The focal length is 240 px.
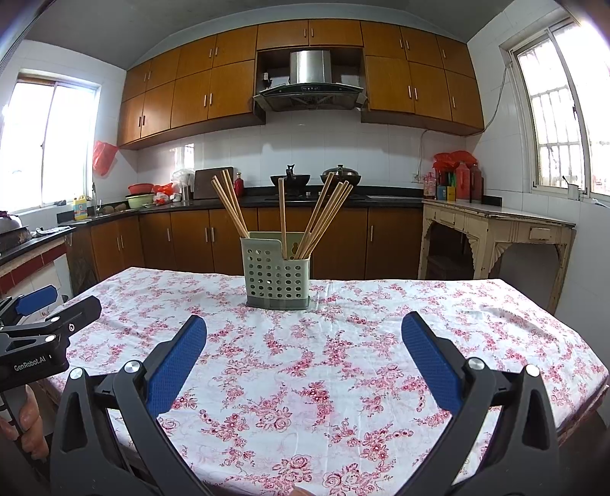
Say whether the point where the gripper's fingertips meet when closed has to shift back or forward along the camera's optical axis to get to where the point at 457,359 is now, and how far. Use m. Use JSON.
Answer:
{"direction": "back", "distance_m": 0.063}

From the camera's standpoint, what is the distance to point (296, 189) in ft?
5.835

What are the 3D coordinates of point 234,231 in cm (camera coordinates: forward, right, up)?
(163.8, -50.3, 11.8)

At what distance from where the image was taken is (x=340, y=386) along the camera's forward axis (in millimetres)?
256

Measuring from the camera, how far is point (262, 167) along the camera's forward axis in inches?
81.09

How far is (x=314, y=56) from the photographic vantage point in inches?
57.89

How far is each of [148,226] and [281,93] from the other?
1.530 m

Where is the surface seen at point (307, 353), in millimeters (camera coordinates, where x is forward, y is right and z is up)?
(322, 4, -156)

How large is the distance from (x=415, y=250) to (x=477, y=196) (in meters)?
0.833

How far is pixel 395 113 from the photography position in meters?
1.544

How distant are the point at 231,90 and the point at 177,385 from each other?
2.075 m

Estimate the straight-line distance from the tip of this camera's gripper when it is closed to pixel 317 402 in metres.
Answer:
0.177

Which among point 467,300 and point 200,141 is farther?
point 200,141

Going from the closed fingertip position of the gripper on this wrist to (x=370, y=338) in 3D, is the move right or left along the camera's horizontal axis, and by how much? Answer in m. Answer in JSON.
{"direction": "right", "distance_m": 0.106}

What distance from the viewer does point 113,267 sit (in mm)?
1374

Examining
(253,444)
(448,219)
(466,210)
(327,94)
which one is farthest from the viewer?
(327,94)

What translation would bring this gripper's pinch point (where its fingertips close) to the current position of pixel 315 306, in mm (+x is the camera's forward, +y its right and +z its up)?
(333, 21, -82)

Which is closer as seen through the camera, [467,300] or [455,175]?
[467,300]

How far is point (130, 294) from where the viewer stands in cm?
46.3

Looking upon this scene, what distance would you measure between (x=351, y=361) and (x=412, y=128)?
222.0 centimetres

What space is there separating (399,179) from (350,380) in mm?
2050

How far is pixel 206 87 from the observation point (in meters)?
1.552

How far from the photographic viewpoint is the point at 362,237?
5.180ft

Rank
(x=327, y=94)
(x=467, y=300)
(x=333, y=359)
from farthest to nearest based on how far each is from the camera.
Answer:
(x=327, y=94), (x=467, y=300), (x=333, y=359)

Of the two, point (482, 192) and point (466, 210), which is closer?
point (466, 210)

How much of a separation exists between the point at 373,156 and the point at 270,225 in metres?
1.136

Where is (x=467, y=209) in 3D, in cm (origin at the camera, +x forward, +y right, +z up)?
(85.8, 72.6, 17.2)
